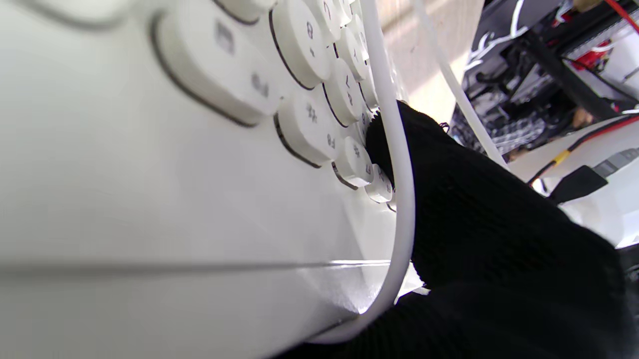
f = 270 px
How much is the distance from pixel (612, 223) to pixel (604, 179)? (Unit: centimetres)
approx. 4.2cm
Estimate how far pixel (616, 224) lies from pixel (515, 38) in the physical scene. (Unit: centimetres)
approx. 63.5cm
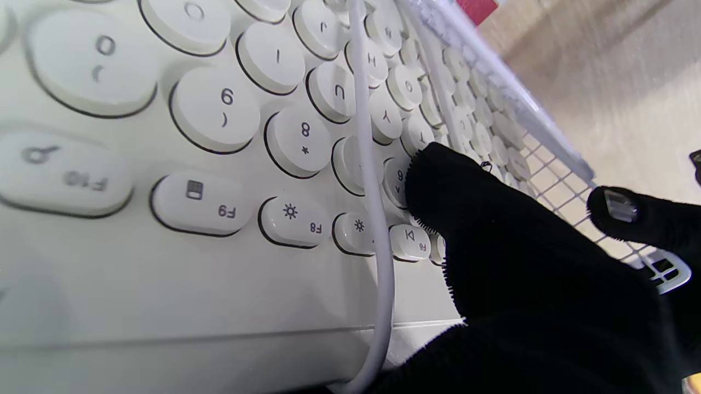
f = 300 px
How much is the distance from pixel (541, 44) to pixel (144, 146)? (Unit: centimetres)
approx. 23.6cm
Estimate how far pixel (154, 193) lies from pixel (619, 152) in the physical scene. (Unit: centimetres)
approx. 43.4cm
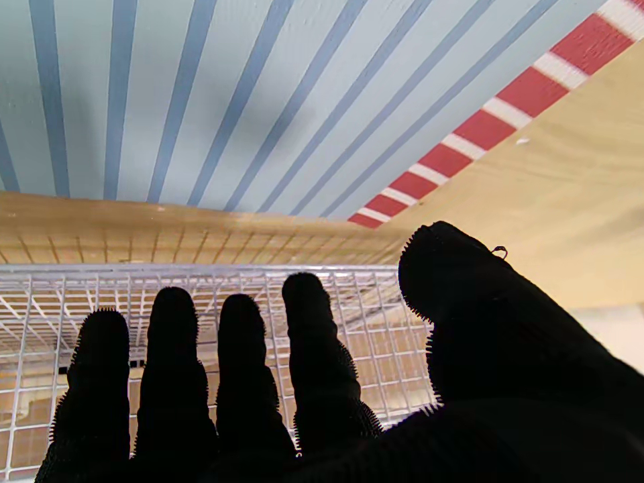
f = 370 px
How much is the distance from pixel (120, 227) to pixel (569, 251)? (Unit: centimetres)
approx. 38.9cm
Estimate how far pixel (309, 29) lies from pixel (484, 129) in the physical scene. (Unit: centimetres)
approx. 9.1cm
